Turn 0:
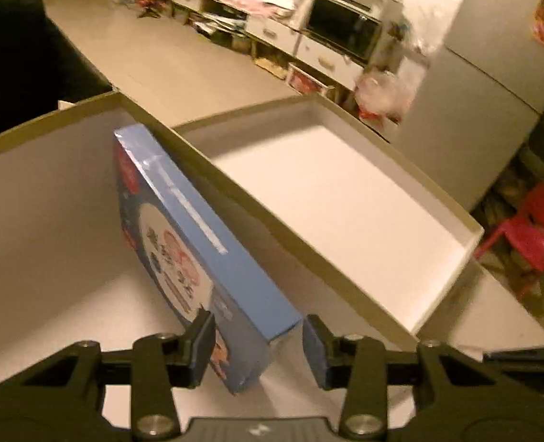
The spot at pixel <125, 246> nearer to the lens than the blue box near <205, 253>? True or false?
false
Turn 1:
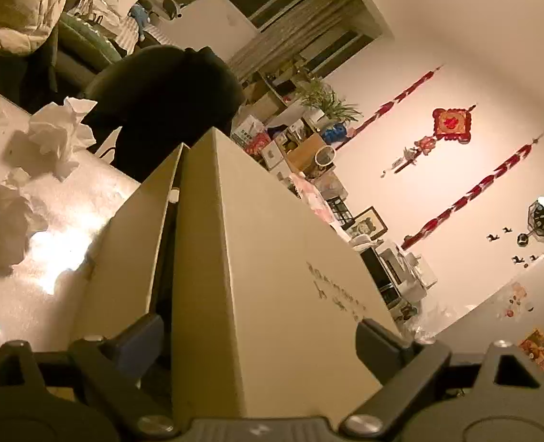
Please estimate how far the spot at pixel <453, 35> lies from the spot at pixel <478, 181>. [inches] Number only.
67.4
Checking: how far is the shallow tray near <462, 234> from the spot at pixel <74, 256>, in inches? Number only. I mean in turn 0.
15.5
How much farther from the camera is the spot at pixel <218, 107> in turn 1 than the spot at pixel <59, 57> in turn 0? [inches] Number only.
13.3
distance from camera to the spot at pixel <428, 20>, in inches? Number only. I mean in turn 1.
122.5
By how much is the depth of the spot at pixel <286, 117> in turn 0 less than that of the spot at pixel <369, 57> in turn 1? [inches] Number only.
134.1
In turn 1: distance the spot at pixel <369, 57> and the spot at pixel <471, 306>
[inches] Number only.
122.5
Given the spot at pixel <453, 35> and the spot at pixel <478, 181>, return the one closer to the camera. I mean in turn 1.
spot at pixel <478, 181>
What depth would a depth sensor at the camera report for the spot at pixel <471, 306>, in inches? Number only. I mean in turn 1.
78.5
